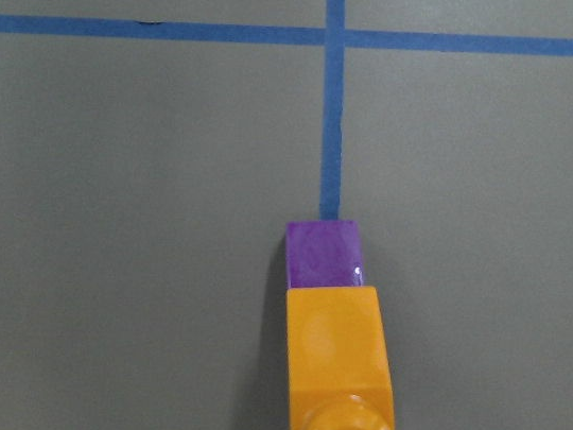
**Question:** Tell me how far into the scene the surface at 414,290 sits, measured from the camera.
**Answer:** 22.5 centimetres

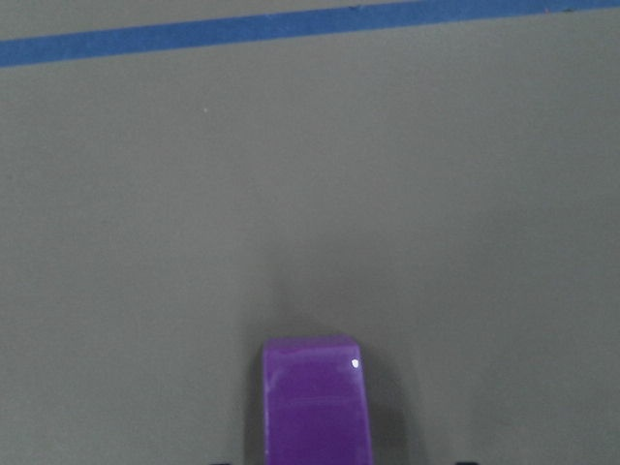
**Question:** Tell me how far into the scene the surface at 228,390 sits, measured from the camera.
**Answer:** 16.1 centimetres

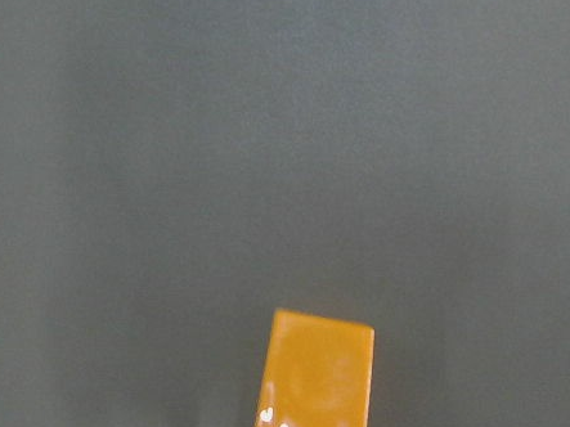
**Question:** Tell me how far into the scene the surface at 196,86 sits, measured from the camera.
**Answer:** 20.9 centimetres

